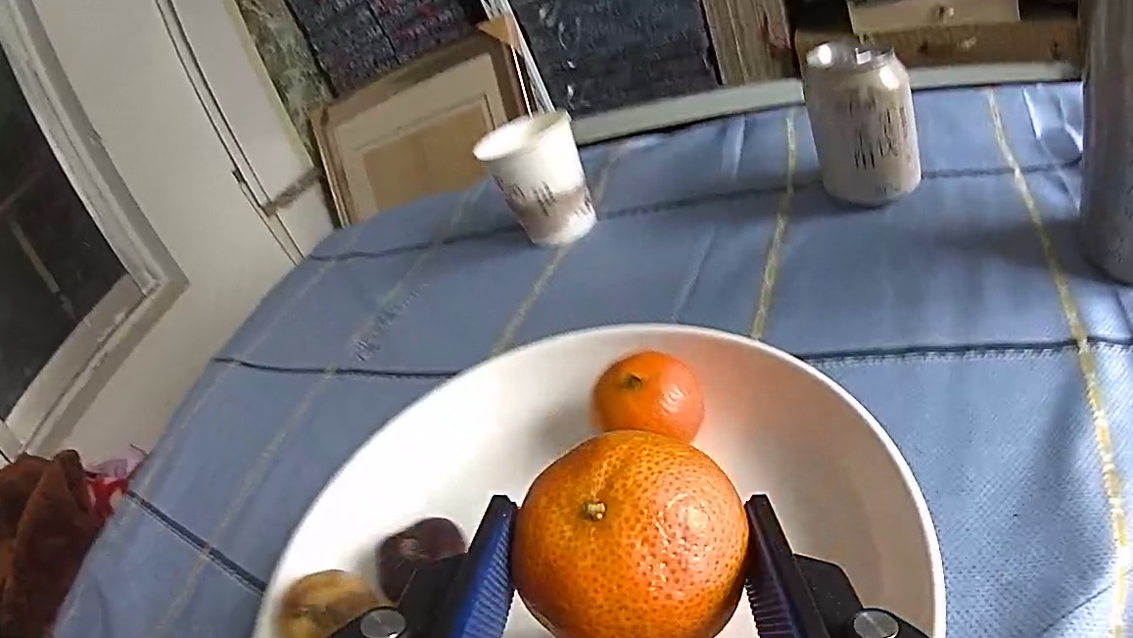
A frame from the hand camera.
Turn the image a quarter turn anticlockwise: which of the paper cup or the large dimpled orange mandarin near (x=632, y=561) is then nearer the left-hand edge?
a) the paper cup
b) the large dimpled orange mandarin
a
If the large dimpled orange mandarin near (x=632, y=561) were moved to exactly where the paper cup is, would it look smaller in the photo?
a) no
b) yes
b
